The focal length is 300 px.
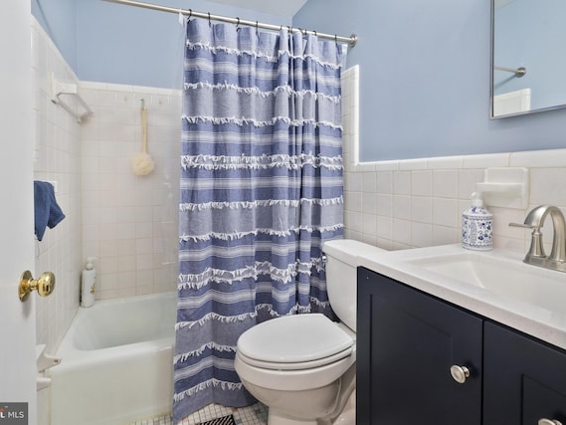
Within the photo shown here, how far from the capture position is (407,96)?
138 centimetres

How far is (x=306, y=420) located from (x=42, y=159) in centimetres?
162

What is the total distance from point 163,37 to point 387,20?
1597mm

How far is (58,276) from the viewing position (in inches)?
59.8

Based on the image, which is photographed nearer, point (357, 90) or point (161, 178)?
point (357, 90)

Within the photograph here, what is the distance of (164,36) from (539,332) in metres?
2.60

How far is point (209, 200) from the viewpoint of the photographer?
1.46 meters

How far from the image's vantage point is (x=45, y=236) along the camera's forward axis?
51.9 inches

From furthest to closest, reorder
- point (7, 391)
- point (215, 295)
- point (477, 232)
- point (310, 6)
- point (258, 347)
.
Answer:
point (310, 6) > point (215, 295) > point (258, 347) > point (477, 232) > point (7, 391)

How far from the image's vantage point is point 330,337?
1.26 metres

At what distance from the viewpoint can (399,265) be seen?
824 mm

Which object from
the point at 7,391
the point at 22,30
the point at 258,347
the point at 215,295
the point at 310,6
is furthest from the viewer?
the point at 310,6

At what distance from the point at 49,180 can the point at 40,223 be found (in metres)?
0.48

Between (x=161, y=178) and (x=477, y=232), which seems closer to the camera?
(x=477, y=232)

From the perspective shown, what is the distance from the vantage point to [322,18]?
2.03 m

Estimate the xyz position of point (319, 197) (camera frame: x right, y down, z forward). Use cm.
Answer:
(20, -8, 169)

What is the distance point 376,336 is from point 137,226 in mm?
1937

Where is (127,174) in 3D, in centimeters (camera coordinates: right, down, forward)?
(-113, -27, 218)

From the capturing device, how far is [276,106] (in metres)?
1.56

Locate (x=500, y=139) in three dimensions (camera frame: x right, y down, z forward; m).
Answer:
(0.72, -0.24, 1.02)

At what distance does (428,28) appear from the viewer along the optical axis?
50.1 inches

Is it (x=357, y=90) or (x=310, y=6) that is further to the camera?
(x=310, y=6)

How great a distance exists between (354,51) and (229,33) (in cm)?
70
